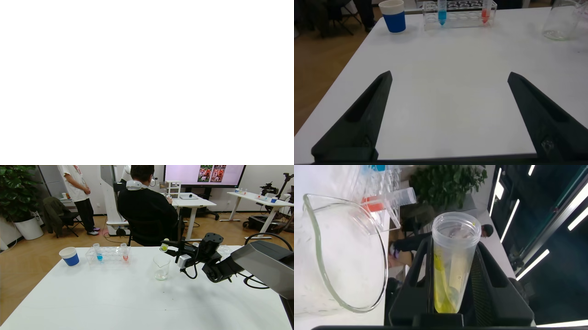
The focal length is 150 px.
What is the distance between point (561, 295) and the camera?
338.4cm

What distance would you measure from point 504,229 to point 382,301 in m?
4.891

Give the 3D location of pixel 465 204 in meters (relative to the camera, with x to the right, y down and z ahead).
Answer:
(0.594, -1.044, 3.445)

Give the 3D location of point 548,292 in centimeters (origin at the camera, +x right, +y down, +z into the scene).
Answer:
(273.3, 109.2, 370.6)

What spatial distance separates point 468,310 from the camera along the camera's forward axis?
2.170 ft

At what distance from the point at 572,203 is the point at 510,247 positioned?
233.7 centimetres

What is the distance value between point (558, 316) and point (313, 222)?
16.042 feet

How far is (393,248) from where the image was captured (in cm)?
239.4

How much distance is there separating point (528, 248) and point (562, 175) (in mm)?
1774

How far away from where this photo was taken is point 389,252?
2.283 m

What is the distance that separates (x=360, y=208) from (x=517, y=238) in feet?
14.883

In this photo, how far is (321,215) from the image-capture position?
0.692 ft

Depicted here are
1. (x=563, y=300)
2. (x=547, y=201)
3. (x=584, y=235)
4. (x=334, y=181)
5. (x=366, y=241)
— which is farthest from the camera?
(x=563, y=300)

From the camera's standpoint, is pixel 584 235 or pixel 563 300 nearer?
pixel 584 235

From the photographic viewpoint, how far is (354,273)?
254mm

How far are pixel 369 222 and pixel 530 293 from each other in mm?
5067

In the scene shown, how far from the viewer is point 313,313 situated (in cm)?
17.0

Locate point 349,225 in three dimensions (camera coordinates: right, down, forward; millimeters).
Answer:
(-164, -44, 269)

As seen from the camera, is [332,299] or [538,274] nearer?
[332,299]

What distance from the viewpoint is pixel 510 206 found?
4.041 metres

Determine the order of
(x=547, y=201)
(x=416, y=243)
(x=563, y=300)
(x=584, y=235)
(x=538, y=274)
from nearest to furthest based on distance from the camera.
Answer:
(x=416, y=243) < (x=584, y=235) < (x=547, y=201) < (x=563, y=300) < (x=538, y=274)

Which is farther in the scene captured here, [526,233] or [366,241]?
[526,233]

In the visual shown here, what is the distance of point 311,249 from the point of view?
18.3 cm
